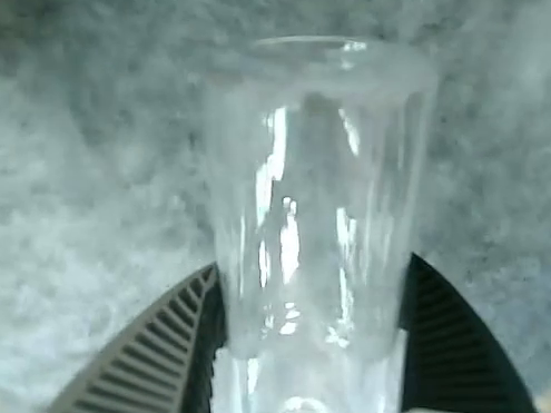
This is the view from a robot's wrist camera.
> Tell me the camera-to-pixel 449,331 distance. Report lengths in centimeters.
11.3
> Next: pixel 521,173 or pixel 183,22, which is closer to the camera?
pixel 183,22
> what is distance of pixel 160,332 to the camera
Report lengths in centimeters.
11.6
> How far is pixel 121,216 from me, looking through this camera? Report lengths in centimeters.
14.8
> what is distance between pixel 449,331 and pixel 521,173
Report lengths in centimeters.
6.5
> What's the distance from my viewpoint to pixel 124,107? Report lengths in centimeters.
13.3
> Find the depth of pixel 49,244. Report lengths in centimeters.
15.0
